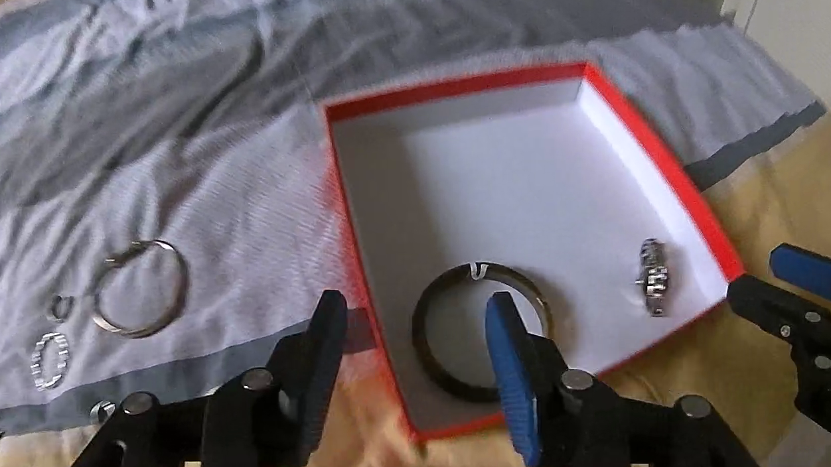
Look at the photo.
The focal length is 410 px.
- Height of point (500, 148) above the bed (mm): 0
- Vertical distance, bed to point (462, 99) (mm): 17
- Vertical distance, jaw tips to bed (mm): 75
